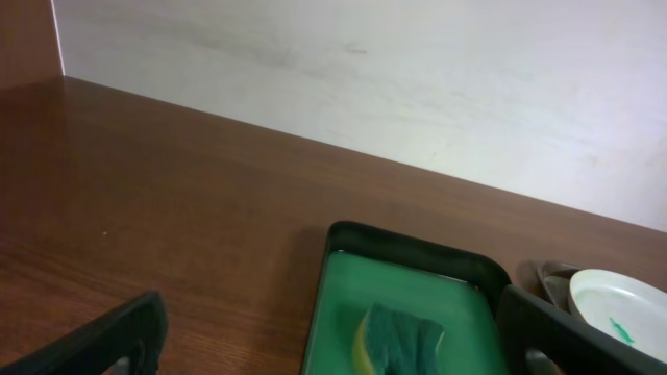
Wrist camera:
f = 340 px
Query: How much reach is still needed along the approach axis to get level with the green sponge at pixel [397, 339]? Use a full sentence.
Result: The axial distance from the jaws to the green sponge at pixel [397, 339] is 4.3 inches.
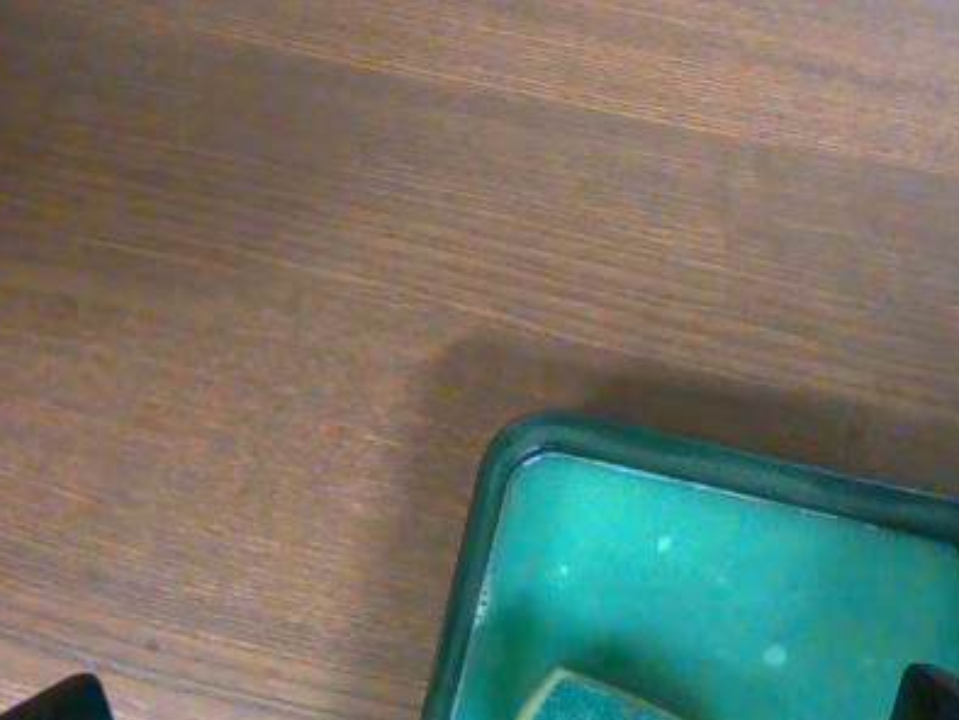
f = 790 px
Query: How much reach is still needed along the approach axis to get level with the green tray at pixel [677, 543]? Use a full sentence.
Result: The axial distance from the jaws to the green tray at pixel [677, 543] is 6.8 inches.
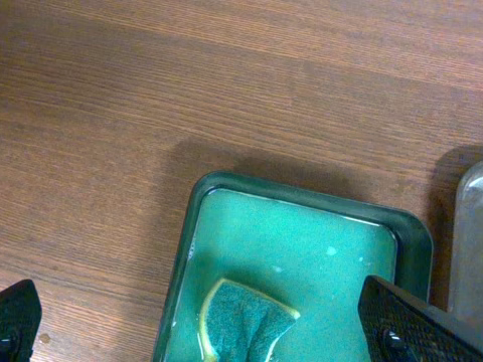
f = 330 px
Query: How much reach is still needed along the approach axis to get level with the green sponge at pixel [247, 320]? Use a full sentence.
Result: The axial distance from the jaws to the green sponge at pixel [247, 320] is 4.1 inches.
